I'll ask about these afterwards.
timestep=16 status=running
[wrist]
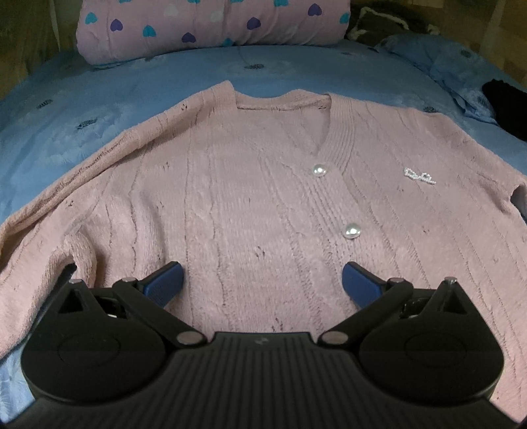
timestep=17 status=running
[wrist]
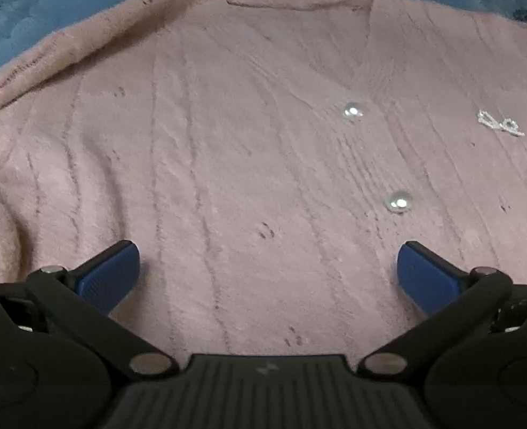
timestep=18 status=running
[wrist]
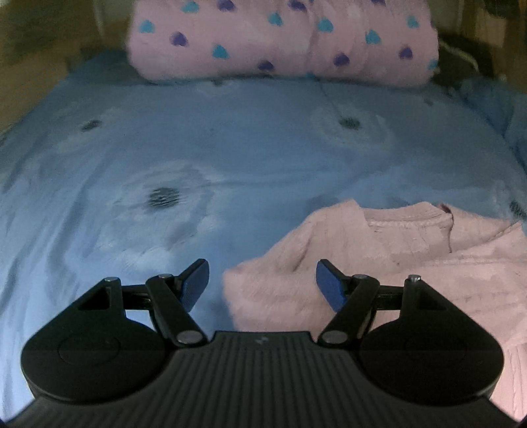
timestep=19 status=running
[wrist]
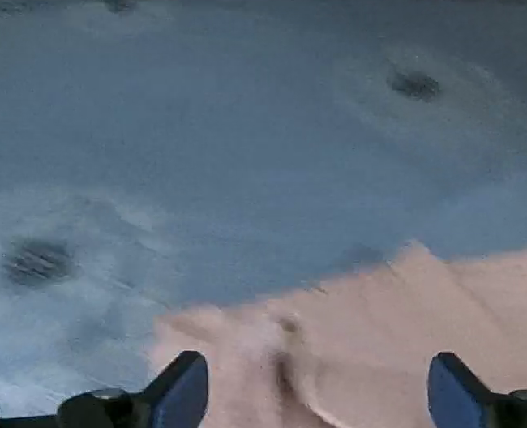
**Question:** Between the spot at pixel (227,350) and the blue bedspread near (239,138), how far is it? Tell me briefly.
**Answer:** Close to 23.0cm.

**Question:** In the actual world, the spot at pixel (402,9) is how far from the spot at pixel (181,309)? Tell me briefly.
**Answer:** ~51.8cm

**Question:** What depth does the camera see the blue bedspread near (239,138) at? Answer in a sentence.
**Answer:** It's about 46.3cm away.

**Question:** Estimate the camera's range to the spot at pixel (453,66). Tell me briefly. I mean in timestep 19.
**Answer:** About 58.3cm.

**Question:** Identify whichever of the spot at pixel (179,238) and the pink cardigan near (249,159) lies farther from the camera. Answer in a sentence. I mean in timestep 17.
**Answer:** The more distant is the pink cardigan near (249,159).

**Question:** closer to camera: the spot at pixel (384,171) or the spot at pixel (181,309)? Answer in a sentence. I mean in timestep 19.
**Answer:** The spot at pixel (181,309) is closest.

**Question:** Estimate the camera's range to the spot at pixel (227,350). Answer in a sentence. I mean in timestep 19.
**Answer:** The depth is 26.5cm.

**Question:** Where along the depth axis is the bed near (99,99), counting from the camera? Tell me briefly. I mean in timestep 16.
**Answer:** About 39.1cm.

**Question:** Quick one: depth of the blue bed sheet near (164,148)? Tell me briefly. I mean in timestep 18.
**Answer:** Roughly 38.7cm.

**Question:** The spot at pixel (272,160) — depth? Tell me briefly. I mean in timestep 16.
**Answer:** Approximately 22.5cm.

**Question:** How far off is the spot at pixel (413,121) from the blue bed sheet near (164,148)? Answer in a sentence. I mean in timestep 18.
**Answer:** I get 53.3cm.

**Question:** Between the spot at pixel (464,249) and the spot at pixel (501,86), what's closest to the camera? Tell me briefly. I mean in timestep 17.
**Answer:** The spot at pixel (464,249), I think.

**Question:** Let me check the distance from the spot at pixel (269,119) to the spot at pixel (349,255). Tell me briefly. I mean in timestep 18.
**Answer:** Approximately 31.3cm.

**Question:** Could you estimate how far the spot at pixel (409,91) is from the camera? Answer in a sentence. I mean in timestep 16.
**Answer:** I'd say 41.8cm.

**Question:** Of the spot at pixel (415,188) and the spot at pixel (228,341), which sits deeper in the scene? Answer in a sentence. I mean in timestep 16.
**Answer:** It would be the spot at pixel (415,188).

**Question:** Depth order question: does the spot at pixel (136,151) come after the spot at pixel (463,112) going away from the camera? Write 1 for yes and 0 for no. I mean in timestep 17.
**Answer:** 0

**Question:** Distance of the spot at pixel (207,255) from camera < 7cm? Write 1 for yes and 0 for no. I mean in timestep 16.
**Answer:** 0

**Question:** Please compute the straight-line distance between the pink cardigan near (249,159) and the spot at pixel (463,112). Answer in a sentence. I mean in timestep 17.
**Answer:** I get 15.2cm.

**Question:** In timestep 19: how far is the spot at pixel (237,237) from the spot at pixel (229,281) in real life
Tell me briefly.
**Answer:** 3.9cm or so.

